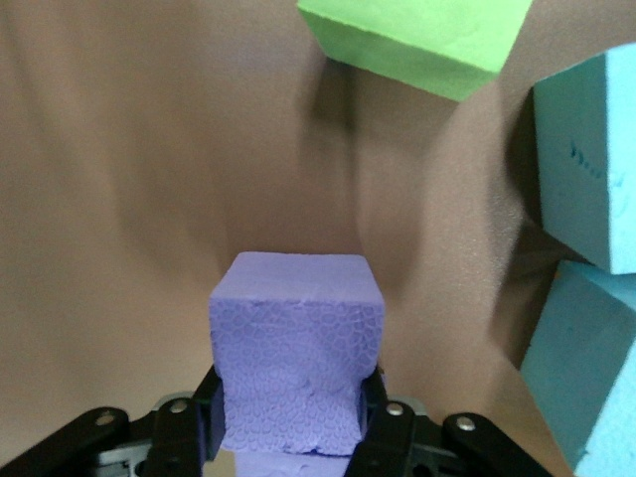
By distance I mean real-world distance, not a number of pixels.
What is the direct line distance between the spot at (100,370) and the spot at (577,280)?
Roughly 25.3 cm in a straight line.
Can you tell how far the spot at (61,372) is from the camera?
About 23.5 cm from the camera.
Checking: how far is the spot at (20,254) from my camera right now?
Looks like 21.8 cm.
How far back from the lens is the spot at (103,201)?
It's about 19.9 cm away.
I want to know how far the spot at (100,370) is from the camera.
22.9 cm or so.
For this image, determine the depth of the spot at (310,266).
Roughly 16.1 cm from the viewpoint.
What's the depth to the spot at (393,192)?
Looks like 17.2 cm.
